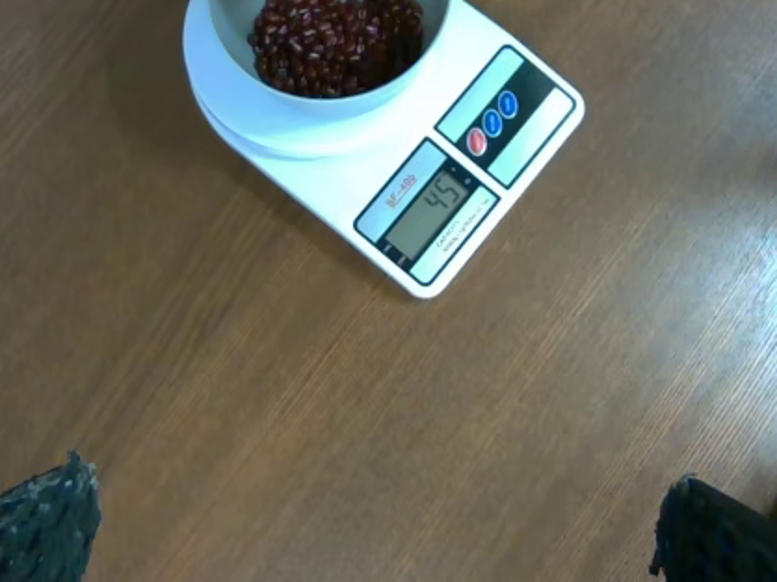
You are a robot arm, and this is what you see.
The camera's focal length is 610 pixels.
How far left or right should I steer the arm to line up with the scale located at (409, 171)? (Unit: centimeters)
1.3 centimeters to the right
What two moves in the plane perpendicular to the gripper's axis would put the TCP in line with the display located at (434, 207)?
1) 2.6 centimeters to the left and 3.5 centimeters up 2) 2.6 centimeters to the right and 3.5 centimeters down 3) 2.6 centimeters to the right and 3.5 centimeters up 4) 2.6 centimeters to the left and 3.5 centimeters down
2) 2.6 centimeters to the right and 3.5 centimeters down
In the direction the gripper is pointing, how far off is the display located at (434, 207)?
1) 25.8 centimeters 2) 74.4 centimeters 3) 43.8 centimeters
1) 25.8 centimeters
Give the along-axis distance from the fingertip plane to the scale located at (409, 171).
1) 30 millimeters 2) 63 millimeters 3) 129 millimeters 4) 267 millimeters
4) 267 millimeters
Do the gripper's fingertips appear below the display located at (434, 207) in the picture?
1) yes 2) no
1) yes
